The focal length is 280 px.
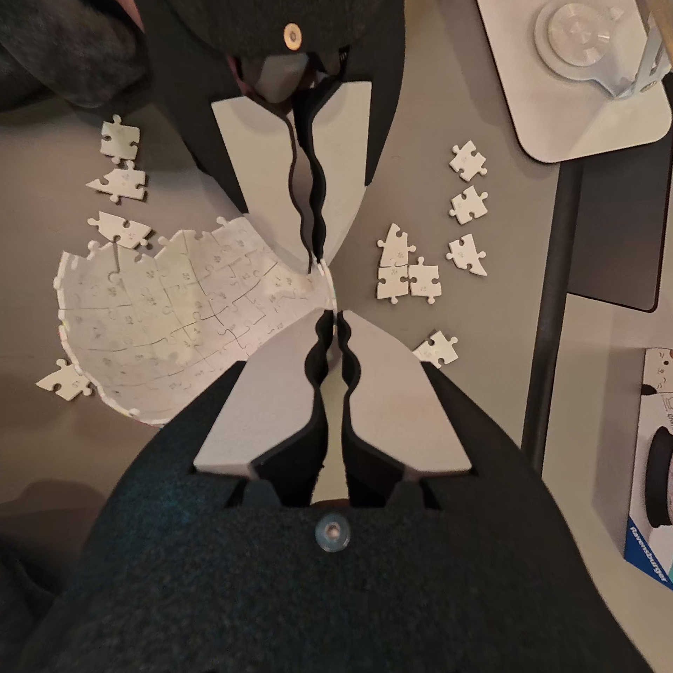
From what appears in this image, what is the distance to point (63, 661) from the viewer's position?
3.7cm

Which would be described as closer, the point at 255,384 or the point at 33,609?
the point at 255,384

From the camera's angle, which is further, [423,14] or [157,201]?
[423,14]

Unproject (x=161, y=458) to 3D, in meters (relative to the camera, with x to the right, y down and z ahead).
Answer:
(-0.040, 0.028, 0.064)

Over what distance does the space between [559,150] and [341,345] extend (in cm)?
31.5

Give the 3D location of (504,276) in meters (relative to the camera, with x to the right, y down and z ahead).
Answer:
(0.153, -0.055, 0.258)

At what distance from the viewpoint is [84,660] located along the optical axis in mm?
36

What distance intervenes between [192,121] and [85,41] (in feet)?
0.604

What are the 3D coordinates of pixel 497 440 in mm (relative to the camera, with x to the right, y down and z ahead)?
(40, 26, 70)

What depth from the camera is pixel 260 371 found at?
89 millimetres

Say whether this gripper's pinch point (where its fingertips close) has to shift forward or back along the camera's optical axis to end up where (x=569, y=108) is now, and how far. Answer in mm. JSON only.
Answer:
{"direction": "forward", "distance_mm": 130}

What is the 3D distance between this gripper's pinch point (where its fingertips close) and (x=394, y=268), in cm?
12.5

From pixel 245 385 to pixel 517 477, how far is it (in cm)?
7.2

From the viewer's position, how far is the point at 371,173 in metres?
0.138

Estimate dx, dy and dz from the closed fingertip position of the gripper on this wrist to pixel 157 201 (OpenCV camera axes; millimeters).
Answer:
(-146, -100, 89)

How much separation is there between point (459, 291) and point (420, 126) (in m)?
0.157

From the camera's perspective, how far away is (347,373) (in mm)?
104

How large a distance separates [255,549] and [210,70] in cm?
13.6

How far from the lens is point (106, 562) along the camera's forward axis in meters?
0.048

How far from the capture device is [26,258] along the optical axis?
21.8 cm

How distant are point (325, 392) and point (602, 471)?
0.848ft

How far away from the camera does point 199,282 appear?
0.660ft

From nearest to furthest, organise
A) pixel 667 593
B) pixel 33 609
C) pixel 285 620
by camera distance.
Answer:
pixel 285 620 → pixel 33 609 → pixel 667 593

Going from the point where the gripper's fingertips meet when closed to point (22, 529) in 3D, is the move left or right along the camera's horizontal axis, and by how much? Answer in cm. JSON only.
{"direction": "left", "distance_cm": 22.7}

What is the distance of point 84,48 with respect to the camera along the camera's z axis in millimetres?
188

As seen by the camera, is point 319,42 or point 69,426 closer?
point 319,42

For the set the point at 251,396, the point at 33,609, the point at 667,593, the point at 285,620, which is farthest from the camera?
the point at 667,593
